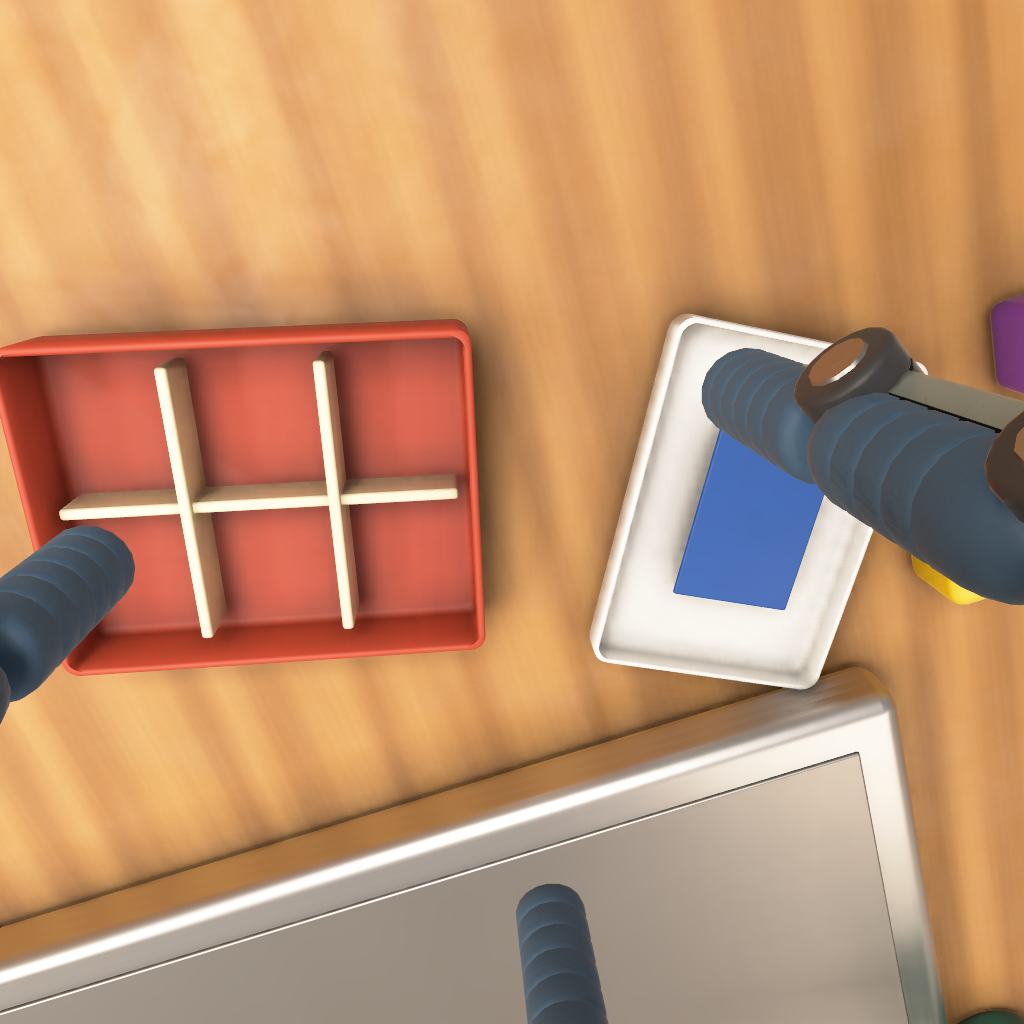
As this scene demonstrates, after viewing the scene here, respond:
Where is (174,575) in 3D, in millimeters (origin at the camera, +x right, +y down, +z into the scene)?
(-187, 35, 452)

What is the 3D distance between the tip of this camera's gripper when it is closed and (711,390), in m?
0.07

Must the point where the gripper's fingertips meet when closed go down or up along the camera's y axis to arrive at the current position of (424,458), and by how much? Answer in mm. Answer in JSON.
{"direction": "up", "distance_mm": 55}

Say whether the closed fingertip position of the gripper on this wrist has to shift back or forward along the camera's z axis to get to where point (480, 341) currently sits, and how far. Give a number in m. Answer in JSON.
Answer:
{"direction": "forward", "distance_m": 0.262}

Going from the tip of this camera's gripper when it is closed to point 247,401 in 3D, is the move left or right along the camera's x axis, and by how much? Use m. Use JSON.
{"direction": "left", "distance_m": 0.128}

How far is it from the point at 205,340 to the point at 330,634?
0.17 metres

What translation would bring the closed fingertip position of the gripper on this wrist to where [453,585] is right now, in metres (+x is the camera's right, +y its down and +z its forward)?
(-0.024, 0.016, 0.303)

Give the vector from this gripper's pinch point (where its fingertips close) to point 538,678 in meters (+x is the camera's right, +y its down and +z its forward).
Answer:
(0.025, 0.076, 0.334)

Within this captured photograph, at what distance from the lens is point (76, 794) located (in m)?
0.50

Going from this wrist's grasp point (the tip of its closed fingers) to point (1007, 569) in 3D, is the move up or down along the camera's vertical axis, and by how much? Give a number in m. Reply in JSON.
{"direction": "up", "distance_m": 0.021}

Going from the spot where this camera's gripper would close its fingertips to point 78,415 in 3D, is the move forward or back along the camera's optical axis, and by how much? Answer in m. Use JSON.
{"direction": "forward", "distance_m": 0.254}

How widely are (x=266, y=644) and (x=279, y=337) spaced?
169 mm

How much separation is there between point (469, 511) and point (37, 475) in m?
0.22

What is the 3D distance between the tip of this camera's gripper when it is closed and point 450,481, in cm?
27.0

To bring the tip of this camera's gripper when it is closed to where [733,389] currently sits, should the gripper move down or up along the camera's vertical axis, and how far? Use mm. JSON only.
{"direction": "up", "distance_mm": 46}

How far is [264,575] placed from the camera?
1.498ft

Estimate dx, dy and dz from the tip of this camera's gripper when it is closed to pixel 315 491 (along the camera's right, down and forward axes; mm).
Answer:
(-93, -36, 257)

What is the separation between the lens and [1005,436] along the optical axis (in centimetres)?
7.6

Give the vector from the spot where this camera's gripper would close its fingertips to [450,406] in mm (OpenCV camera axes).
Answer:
(-24, -82, 267)

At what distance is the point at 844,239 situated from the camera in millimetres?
424
